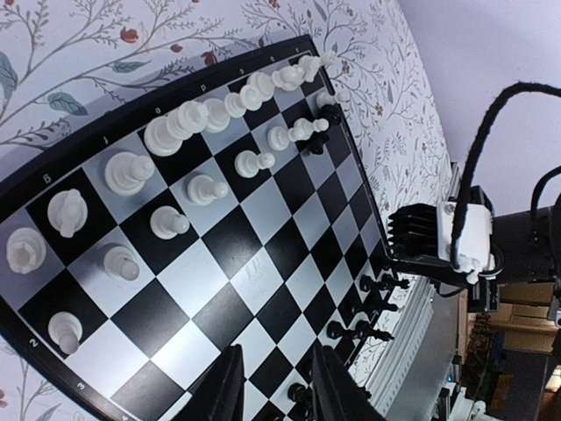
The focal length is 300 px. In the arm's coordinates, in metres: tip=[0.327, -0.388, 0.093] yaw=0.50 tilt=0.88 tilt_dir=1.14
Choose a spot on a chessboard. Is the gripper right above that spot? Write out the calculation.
Chessboard: at (266, 265)
Spot straight below the gripper: (184, 309)
Gap right in the picture ≈ 0.057 m
Gap up in the picture ≈ 0.018 m
Picture right, in the arm's axes = (cos(yaw), sin(yaw)) = (cos(0.50), sin(0.50)) = (0.878, 0.479)
Picture up, in the arm's axes = (-sin(yaw), cos(yaw)) = (-0.479, 0.878)
Move = gap right * picture right + gap up * picture up = 0.057 * (0.878, 0.479) + 0.018 * (-0.479, 0.878) = (0.041, 0.043) m
Target = tip + move = (0.327, -0.388) + (0.041, 0.043) = (0.368, -0.345) m
Length of the move = sqrt(0.041^2 + 0.043^2) = 0.059 m
Lined up (within 0.02 m)? 0.059 >= 0.02, so no
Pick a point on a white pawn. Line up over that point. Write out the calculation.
White pawn: at (168, 223)
Spot straight below the gripper: (184, 309)
Gap right in the picture ≈ -0.012 m
Gap up in the picture ≈ 0.045 m
Picture right, in the arm's axes = (cos(yaw), sin(yaw)) = (cos(0.50), sin(0.50)) = (0.878, 0.479)
Picture up, in the arm's axes = (-sin(yaw), cos(yaw)) = (-0.479, 0.878)
Move = gap right * picture right + gap up * picture up = -0.012 * (0.878, 0.479) + 0.045 * (-0.479, 0.878) = (-0.032, 0.034) m
Target = tip + move = (0.327, -0.388) + (-0.032, 0.034) = (0.295, -0.354) m
Length of the move = sqrt((-0.032)^2 + 0.034^2) = 0.047 m
Lined up before moving (within 0.02 m)? 0.047 >= 0.02, so no
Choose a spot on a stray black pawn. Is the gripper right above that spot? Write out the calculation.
Stray black pawn: at (336, 331)
Spot straight below the gripper: (184, 309)
Gap right in the picture ≈ 0.127 m
Gap up in the picture ≈ -0.047 m
Picture right, in the arm's axes = (cos(yaw), sin(yaw)) = (cos(0.50), sin(0.50)) = (0.878, 0.479)
Picture up, in the arm's axes = (-sin(yaw), cos(yaw)) = (-0.479, 0.878)
Move = gap right * picture right + gap up * picture up = 0.127 * (0.878, 0.479) + (-0.047) * (-0.479, 0.878) = (0.134, 0.020) m
Target = tip + move = (0.327, -0.388) + (0.134, 0.020) = (0.461, -0.368) m
Length of the move = sqrt(0.134^2 + 0.020^2) = 0.135 m
Lined up (within 0.02 m)? 0.135 >= 0.02, so no
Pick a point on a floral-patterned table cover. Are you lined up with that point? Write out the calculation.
Floral-patterned table cover: at (79, 57)
Spot straight below the gripper: (184, 309)
Gap right in the picture ≈ -0.060 m
Gap up in the picture ≈ 0.131 m
Picture right, in the arm's axes = (cos(yaw), sin(yaw)) = (cos(0.50), sin(0.50)) = (0.878, 0.479)
Picture up, in the arm's axes = (-sin(yaw), cos(yaw)) = (-0.479, 0.878)
Move = gap right * picture right + gap up * picture up = -0.060 * (0.878, 0.479) + 0.131 * (-0.479, 0.878) = (-0.115, 0.086) m
Target = tip + move = (0.327, -0.388) + (-0.115, 0.086) = (0.212, -0.302) m
Length of the move = sqrt((-0.115)^2 + 0.086^2) = 0.144 m
Lined up (within 0.02 m)? 0.144 >= 0.02, so no
